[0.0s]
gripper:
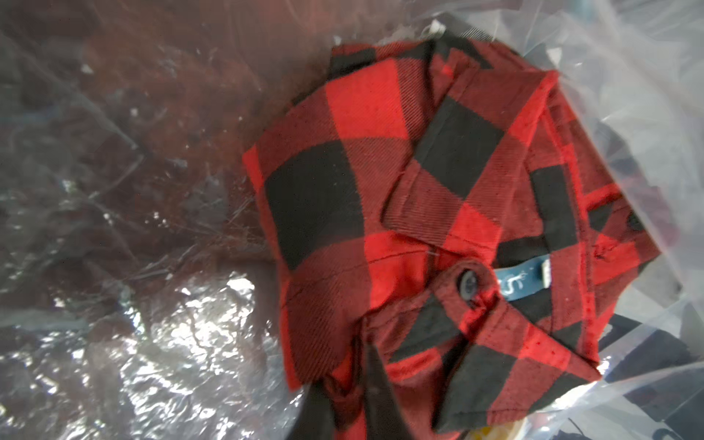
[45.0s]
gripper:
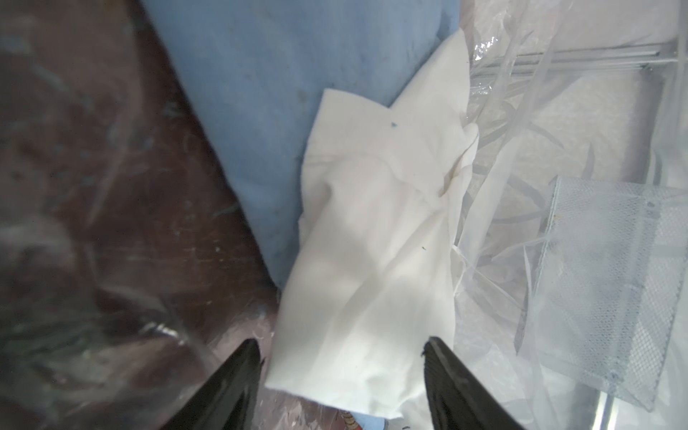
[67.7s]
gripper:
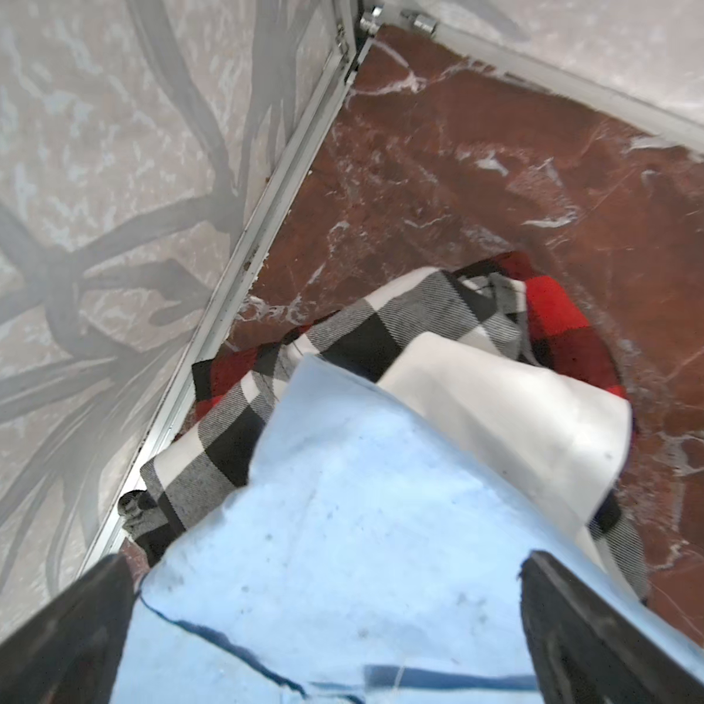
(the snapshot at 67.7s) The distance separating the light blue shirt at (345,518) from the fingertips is 4.8 centimetres.
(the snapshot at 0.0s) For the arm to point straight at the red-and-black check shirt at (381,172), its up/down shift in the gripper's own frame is 5.8 centimetres up.
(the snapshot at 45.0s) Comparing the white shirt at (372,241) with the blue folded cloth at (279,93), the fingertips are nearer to the white shirt.
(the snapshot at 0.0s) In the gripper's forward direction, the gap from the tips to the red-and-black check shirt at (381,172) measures 3.6 centimetres.
